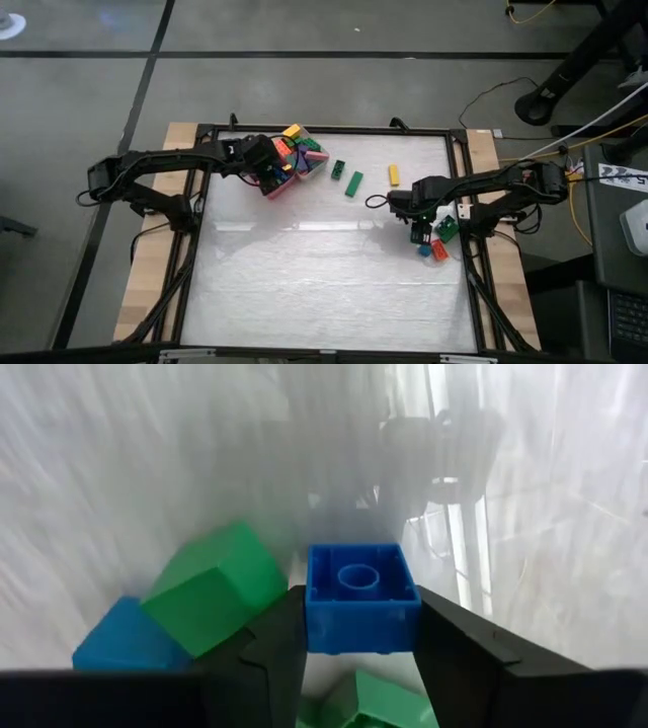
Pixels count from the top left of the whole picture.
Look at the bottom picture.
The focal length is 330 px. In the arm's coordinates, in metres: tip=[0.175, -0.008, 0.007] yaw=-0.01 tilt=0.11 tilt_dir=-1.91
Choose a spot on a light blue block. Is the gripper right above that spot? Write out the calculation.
Light blue block: at (119, 637)
Going straight down, the gripper lands at: (355, 602)
Gap right in the image ≈ -0.078 m
Gap up in the image ≈ -0.011 m
Image right, in the arm's axes = (cos(yaw), sin(yaw)) = (cos(-0.01), sin(-0.01)) = (1.000, -0.010)
Image up, in the arm's axes = (-sin(yaw), cos(yaw)) = (0.010, 1.000)
Move = gap right × image right + gap up × image up = -0.078 × (1.000, -0.010) + (-0.011) × (0.010, 1.000) = (-0.078, -0.010) m
Target = tip + move = (0.175, -0.008) + (-0.078, -0.010) = (0.097, -0.018) m
Distance to move = √((-0.078)² + (-0.010)²) = 0.079 m
Lined up (within 0.02 m)? 0.079 ≥ 0.02, so no
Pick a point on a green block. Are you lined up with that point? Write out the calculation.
Green block: at (216, 598)
Going straight down, the gripper lands at: (355, 602)
Gap right in the image ≈ -0.040 m
Gap up in the image ≈ 0.011 m
Image right, in the arm's axes = (cos(yaw), sin(yaw)) = (cos(-0.01), sin(-0.01)) = (1.000, -0.010)
Image up, in the arm's axes = (-sin(yaw), cos(yaw)) = (0.010, 1.000)
Move = gap right × image right + gap up × image up = -0.040 × (1.000, -0.010) + 0.011 × (0.010, 1.000) = (-0.040, 0.011) m
Target = tip + move = (0.175, -0.008) + (-0.040, 0.011) = (0.135, 0.003) m
Distance to move = √((-0.040)² + 0.011²) = 0.041 m
Lined up (within 0.02 m)? 0.041 ≥ 0.02, so no
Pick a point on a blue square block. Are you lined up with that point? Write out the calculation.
Blue square block: at (362, 597)
Going straight down, the gripper lands at: (355, 602)
Gap right in the image ≈ 0.001 m
Gap up in the image ≈ 0.011 m
Image right, in the arm's axes = (cos(yaw), sin(yaw)) = (cos(-0.01), sin(-0.01)) = (1.000, -0.010)
Image up, in the arm's axes = (-sin(yaw), cos(yaw)) = (0.010, 1.000)
Move = gap right × image right + gap up × image up = 0.001 × (1.000, -0.010) + 0.011 × (0.010, 1.000) = (0.001, 0.011) m
Target = tip + move = (0.175, -0.008) + (0.001, 0.011) = (0.176, 0.003) m
Distance to move = √(0.001² + 0.011²) = 0.011 m
Lined up (within 0.02 m)? 0.011 < 0.02, so yes
